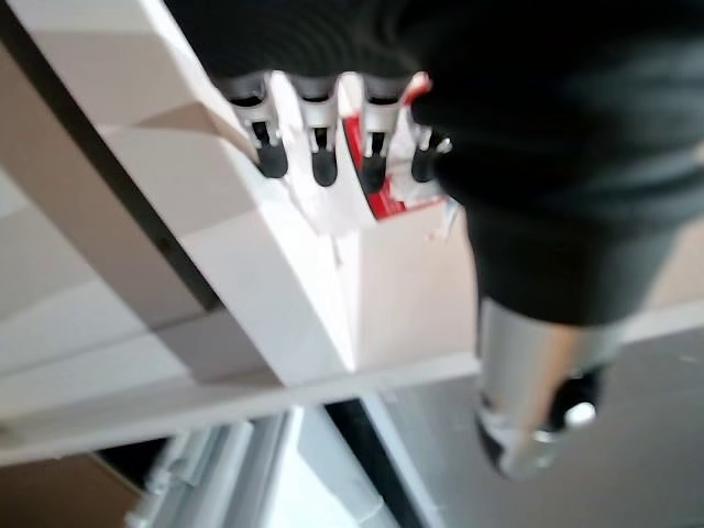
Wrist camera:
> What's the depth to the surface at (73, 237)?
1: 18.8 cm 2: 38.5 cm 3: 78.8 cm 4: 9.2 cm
1
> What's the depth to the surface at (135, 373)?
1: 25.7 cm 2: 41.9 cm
1
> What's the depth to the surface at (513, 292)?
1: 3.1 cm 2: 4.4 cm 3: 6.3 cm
3
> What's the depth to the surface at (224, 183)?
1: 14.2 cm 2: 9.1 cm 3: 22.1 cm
1
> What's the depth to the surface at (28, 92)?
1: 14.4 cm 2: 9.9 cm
1
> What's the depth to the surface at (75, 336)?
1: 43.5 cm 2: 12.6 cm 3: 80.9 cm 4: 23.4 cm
4
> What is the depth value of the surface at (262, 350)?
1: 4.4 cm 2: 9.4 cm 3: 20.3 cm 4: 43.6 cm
3
